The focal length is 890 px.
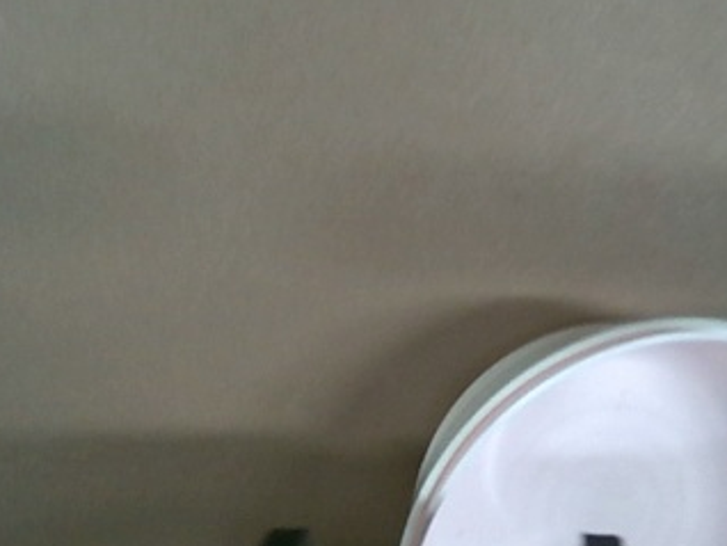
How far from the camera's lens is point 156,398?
0.212 m

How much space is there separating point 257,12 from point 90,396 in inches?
3.69

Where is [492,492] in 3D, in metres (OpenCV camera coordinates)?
(0.032, 0.054, 0.214)

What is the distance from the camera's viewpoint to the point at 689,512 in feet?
0.718

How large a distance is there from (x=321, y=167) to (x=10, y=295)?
0.073 metres

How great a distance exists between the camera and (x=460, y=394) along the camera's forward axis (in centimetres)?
21.8

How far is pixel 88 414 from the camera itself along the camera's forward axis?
21.1 cm

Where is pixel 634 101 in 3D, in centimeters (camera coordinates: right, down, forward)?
(6.6, -4.2, 21.0)

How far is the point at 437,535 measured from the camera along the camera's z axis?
211 millimetres

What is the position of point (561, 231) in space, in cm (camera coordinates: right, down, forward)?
(4.9, -1.0, 21.4)

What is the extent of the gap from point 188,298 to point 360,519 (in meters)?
0.068

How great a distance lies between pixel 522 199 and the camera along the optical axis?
0.211m

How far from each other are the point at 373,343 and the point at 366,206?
0.033 m

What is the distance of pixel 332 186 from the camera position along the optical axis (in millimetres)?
207

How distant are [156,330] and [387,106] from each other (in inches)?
2.87

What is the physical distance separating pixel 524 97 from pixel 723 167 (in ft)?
0.181

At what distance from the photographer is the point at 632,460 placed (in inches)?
8.49

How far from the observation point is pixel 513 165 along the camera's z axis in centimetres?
21.0
